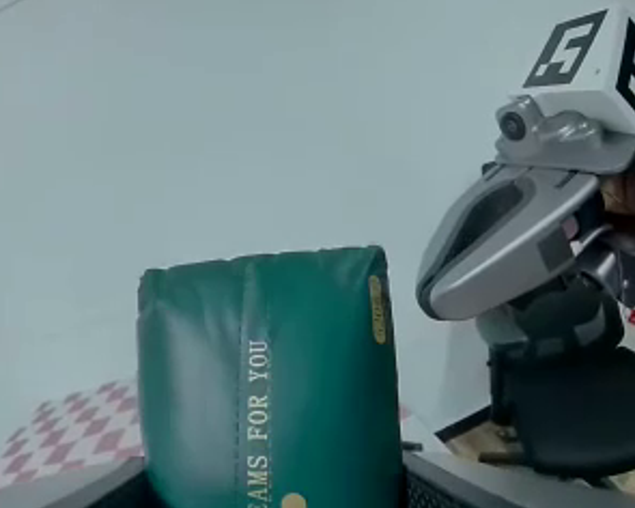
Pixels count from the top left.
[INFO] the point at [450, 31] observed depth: 109.8 centimeters.
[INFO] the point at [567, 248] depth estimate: 14.3 centimeters.
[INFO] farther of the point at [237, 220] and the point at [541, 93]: The point at [237, 220].
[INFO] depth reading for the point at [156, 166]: 88.6 centimeters.
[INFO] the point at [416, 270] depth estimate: 113.3 centimeters.
